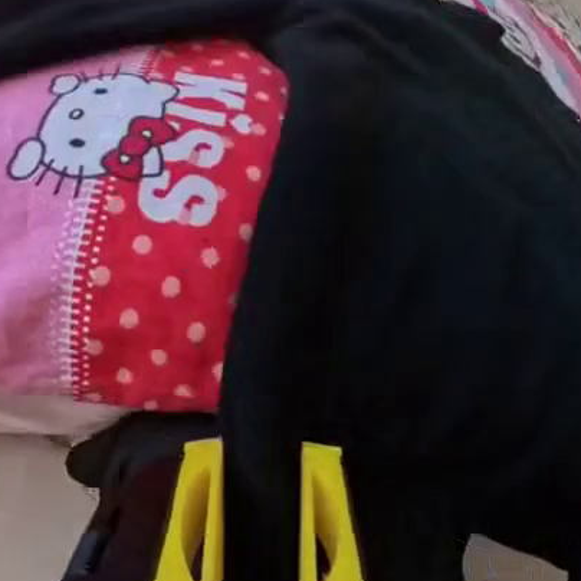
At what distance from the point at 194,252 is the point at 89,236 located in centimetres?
4.6

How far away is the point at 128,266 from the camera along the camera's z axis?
16.9cm

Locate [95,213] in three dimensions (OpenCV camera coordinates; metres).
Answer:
(-0.082, -0.039, 0.171)

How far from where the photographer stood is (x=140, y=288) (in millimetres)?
169

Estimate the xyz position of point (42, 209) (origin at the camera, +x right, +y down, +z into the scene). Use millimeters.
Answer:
(-106, -44, 166)

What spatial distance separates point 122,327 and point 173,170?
0.252ft

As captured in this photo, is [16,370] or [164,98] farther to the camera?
[164,98]

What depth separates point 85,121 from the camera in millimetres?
190

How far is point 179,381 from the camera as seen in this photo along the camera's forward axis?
0.183 meters

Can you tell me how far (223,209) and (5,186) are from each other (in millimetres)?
102

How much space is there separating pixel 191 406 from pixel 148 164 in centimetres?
11.9

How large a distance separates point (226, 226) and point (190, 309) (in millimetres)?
42

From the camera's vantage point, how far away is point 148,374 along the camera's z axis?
0.180 meters

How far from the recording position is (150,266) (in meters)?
0.172

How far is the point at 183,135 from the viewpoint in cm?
20.1

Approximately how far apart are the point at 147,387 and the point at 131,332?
31 millimetres

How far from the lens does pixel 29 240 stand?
0.525 feet

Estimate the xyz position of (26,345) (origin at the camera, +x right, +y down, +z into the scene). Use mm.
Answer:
(-116, 16, 159)

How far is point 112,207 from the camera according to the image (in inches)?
6.86
